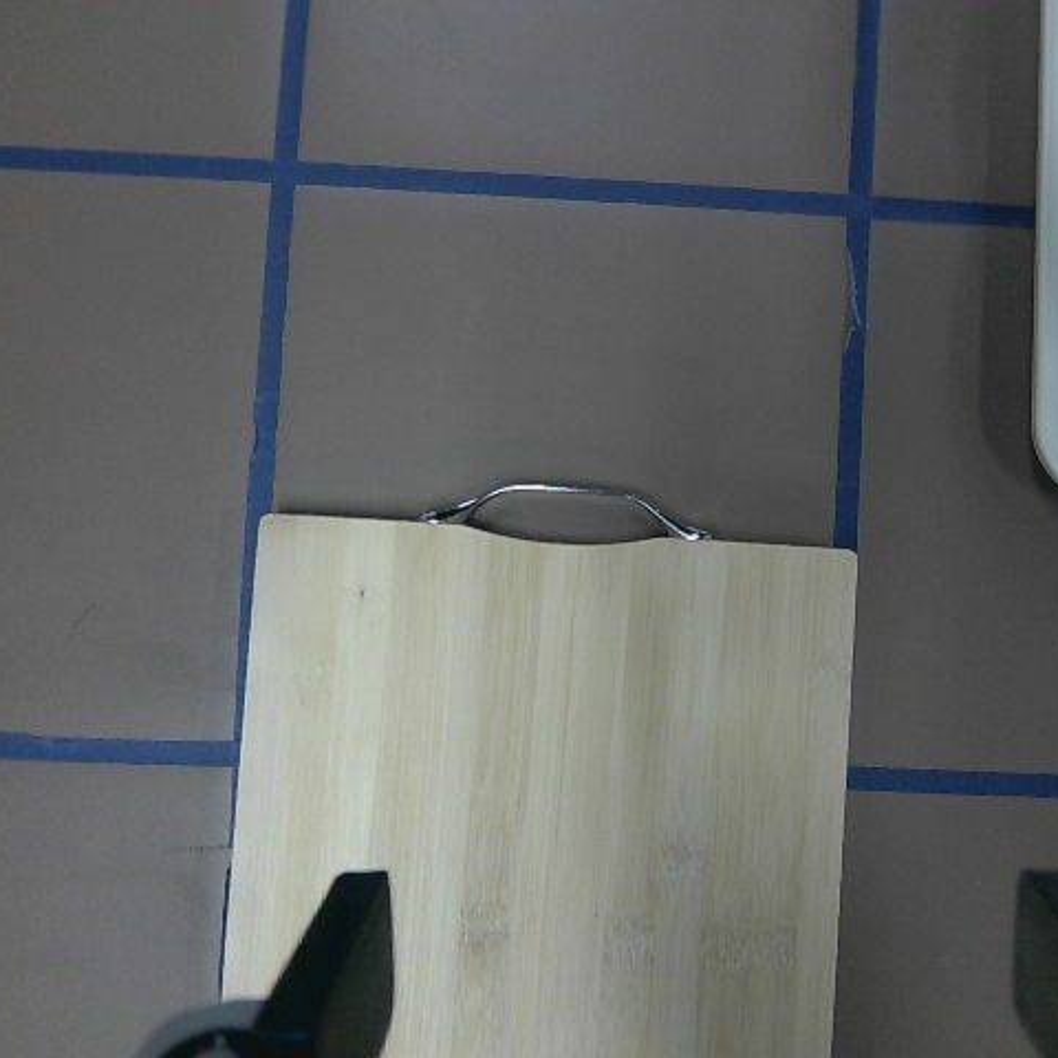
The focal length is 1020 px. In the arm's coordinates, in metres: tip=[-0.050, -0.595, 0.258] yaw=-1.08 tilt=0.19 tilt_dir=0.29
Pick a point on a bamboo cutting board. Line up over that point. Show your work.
Bamboo cutting board: pixel (578, 743)
Spot straight below the gripper: (631, 724)
Gap right in the picture: about -0.022 m
Gap up in the picture: about -0.007 m
Picture right, in the arm's axes = (cos(yaw), sin(yaw)) = (cos(-1.08), sin(-1.08)) = (0.471, -0.882)
Picture up, in the arm's axes = (-sin(yaw), cos(yaw)) = (0.882, 0.471)
Move = gap right * picture right + gap up * picture up = -0.022 * (0.471, -0.882) + (-0.007) * (0.882, 0.471) = (-0.017, 0.016) m
Target = tip + move = (-0.050, -0.595) + (-0.017, 0.016) = (-0.067, -0.579) m
Distance to move = sqrt((-0.017)^2 + 0.016^2) = 0.023 m
Lined up before the move (within 0.02 m)? 0.023 >= 0.02, so no
